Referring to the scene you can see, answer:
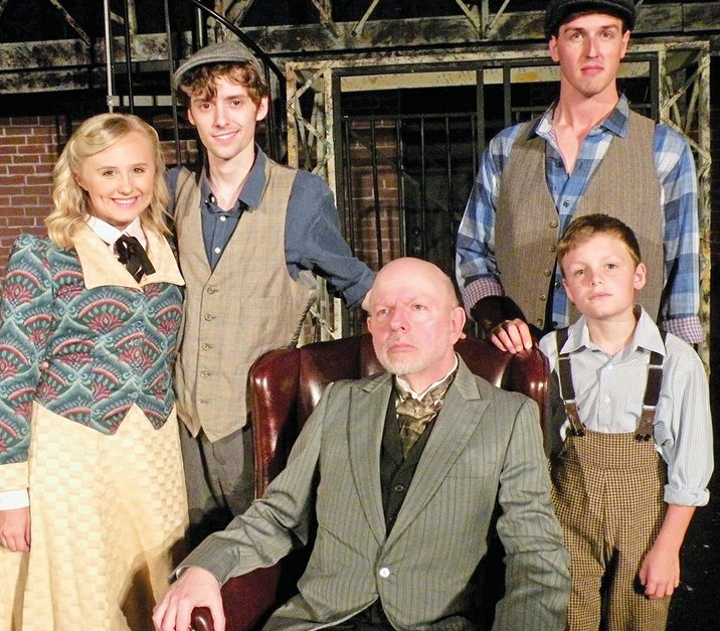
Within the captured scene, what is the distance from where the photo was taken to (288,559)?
2.18 meters

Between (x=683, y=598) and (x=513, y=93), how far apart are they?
4769 millimetres

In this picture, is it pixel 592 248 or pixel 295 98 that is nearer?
pixel 592 248

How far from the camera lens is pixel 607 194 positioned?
237cm

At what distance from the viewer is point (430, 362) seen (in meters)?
2.03

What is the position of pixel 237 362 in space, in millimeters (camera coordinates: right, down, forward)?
(-336, 130, 2355)

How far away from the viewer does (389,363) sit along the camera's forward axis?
2023 millimetres

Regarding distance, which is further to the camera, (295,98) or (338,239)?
(295,98)

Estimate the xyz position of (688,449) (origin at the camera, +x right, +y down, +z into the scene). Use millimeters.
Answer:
(800, 326, 2092)

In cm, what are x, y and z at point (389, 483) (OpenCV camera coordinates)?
(7, 39, 199)

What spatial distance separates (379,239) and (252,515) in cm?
479

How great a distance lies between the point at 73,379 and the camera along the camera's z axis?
7.02 ft

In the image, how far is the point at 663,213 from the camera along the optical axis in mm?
2386

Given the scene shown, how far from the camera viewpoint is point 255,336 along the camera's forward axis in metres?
2.37

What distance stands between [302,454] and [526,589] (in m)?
0.63

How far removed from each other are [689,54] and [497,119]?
1.65 metres

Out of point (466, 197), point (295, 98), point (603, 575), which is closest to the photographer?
point (603, 575)

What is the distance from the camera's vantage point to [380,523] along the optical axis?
194 centimetres

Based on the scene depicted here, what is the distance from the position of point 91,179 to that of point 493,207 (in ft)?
3.85

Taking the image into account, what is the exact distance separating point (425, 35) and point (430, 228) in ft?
5.94

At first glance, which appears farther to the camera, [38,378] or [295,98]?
[295,98]

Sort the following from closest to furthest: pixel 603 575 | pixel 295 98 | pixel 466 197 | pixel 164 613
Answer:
pixel 164 613, pixel 603 575, pixel 295 98, pixel 466 197

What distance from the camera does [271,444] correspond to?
2.34m
